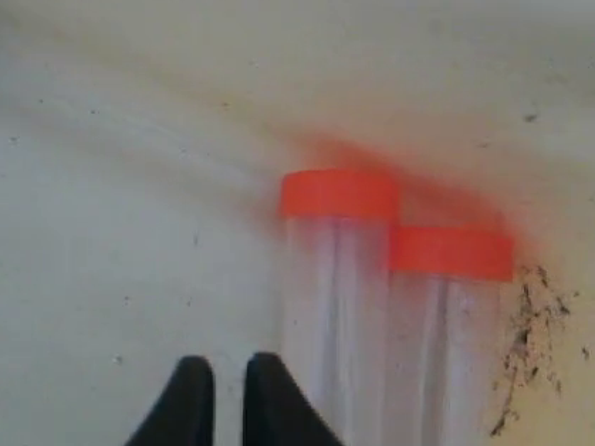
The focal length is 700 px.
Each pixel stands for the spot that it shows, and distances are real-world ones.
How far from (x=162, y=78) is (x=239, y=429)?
0.10 m

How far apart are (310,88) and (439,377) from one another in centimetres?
9.5

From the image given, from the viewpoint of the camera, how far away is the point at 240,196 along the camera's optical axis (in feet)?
0.70

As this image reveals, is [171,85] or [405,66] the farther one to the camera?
[171,85]

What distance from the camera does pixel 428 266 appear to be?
0.20 meters

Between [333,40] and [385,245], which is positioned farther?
[385,245]

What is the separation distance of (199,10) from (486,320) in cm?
12.2

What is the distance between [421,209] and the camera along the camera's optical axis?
20.4cm

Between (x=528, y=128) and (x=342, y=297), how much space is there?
0.254ft

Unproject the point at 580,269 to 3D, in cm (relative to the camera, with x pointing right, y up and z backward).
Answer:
(7.1, -1.2, -18.6)

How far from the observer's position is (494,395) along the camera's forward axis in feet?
0.69

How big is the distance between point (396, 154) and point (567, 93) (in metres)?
0.06

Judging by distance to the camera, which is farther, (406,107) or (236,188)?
(236,188)

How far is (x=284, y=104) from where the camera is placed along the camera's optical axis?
182 mm

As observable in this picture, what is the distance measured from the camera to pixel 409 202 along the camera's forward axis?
0.20m

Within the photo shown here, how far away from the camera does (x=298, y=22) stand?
141mm

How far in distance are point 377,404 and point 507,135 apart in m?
0.09

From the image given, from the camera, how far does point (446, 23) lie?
4.91 inches

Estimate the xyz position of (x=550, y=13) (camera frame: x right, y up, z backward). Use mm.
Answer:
(39, 33, -115)

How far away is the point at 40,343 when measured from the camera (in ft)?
0.65

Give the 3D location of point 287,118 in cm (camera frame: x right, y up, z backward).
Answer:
(-0.3, 2.8, -19.0)
